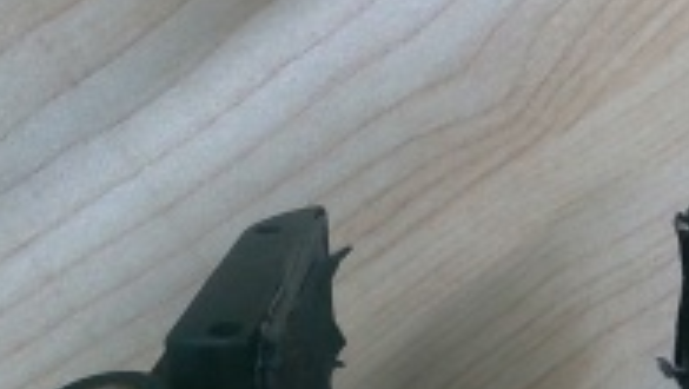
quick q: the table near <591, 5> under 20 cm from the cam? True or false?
true

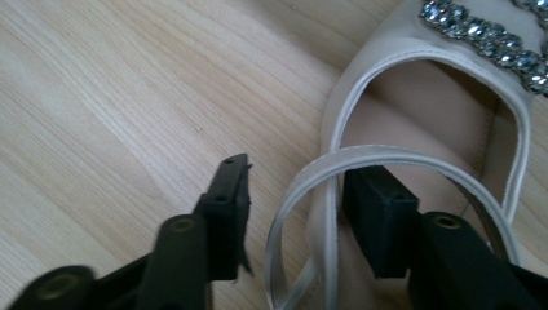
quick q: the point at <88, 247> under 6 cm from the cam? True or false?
false

